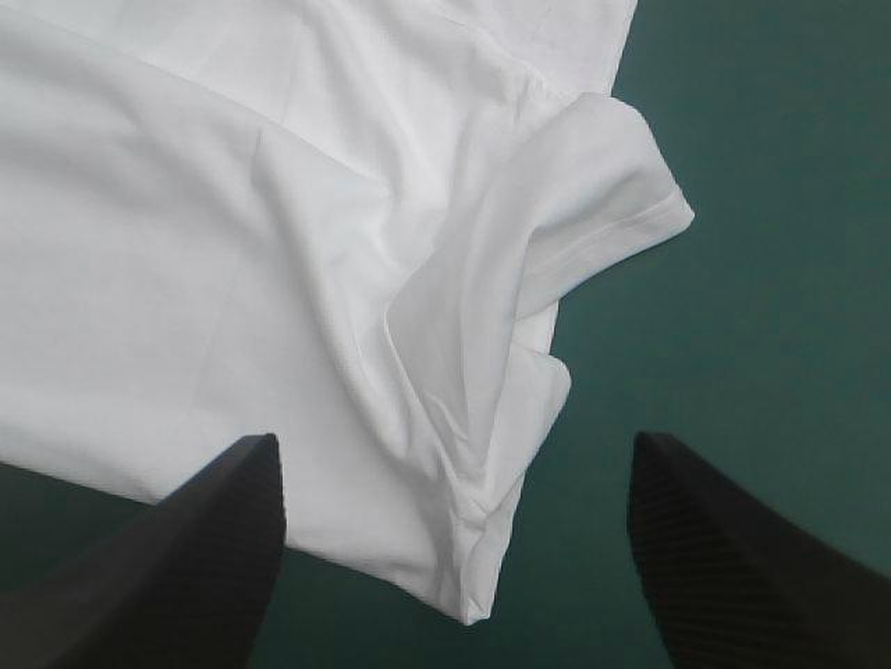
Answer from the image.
Along the camera's viewing axis, the T-shirt at 585,209 is 300 millimeters out.
The vertical component of the T-shirt at 585,209's offset from the gripper axis, in the wrist image, is 5 millimeters up.
Compared with the jaws, the T-shirt at 585,209 is off to the right.
